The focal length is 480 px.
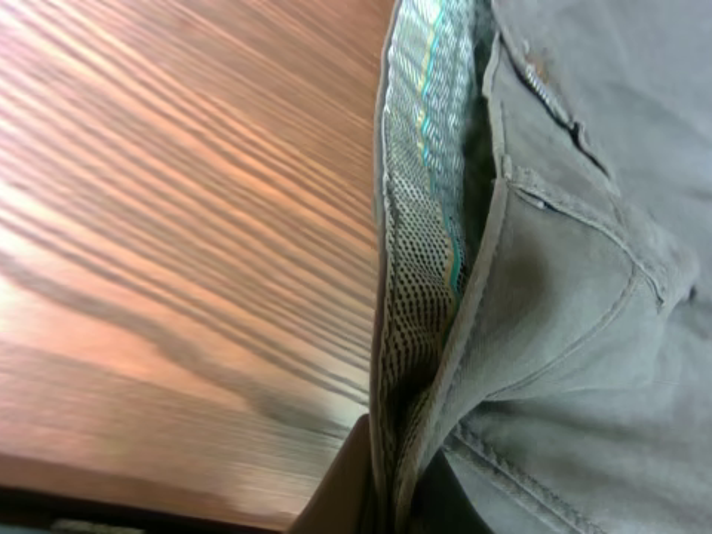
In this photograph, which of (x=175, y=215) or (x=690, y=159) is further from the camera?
(x=690, y=159)

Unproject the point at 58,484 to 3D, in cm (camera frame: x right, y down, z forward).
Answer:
(-16.6, 12.2, 28.1)

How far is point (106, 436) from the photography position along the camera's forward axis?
0.279 m

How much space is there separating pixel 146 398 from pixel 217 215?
0.369 ft

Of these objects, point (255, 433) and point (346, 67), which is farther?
point (255, 433)

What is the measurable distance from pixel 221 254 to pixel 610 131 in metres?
0.246

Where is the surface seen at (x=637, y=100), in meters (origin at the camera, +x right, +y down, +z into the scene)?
(0.178, -0.106, 0.289)

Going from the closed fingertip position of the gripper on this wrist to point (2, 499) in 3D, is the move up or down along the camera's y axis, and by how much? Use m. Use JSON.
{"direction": "down", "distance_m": 0.090}

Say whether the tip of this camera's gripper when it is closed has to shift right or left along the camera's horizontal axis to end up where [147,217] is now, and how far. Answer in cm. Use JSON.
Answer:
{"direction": "left", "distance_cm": 10.8}

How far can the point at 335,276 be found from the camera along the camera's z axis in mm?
284

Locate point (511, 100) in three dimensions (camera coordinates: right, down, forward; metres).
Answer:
(0.087, -0.093, 0.262)

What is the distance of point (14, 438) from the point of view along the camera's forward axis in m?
0.264

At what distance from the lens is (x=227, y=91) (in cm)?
23.2

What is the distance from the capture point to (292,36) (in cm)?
23.1

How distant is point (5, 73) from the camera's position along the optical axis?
0.206m

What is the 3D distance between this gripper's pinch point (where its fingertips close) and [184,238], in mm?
188

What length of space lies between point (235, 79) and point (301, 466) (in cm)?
24.5

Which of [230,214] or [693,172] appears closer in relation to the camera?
[230,214]

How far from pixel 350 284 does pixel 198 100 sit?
0.417ft

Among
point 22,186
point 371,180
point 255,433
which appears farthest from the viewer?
point 255,433

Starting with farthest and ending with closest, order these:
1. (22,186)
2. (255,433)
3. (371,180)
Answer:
(255,433)
(371,180)
(22,186)

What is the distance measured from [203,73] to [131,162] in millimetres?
53

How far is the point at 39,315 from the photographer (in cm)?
24.5

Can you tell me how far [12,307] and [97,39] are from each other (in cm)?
13.1

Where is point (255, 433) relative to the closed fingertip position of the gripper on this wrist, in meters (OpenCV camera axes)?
(-0.069, 0.071, 0.213)

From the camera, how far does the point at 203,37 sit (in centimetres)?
22.1

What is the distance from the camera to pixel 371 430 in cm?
8.3
